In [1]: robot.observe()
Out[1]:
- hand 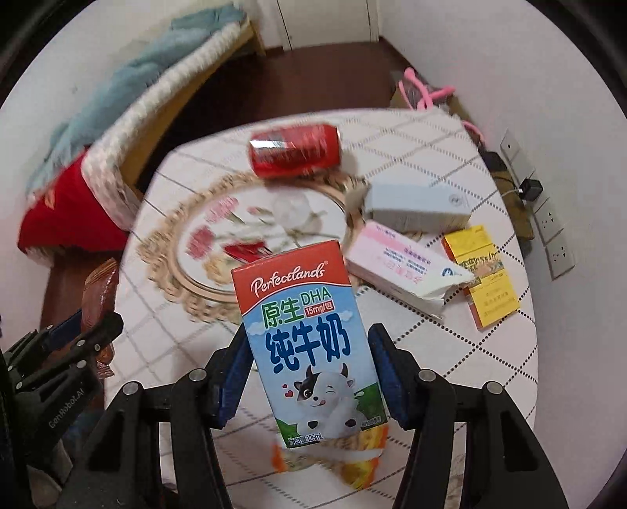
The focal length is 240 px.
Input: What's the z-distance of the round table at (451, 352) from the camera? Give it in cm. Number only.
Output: 18.9
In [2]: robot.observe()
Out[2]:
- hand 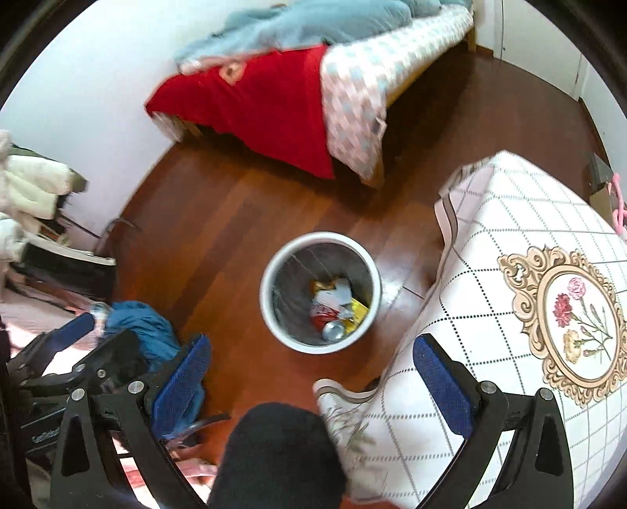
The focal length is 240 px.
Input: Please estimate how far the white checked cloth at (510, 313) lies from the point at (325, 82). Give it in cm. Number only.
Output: 61.8
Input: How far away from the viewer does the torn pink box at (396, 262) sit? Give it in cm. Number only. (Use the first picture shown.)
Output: 19.7
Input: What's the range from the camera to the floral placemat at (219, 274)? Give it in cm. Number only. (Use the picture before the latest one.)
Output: 26.4
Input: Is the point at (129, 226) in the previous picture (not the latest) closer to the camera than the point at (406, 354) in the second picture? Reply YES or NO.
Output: NO
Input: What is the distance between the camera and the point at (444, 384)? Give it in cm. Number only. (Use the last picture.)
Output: 7.9
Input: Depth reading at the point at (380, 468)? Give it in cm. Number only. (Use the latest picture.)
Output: 20.0
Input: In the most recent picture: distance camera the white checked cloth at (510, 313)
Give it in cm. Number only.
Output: 21.9
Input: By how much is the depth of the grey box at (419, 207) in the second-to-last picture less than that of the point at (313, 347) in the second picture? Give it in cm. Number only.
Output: 23.2
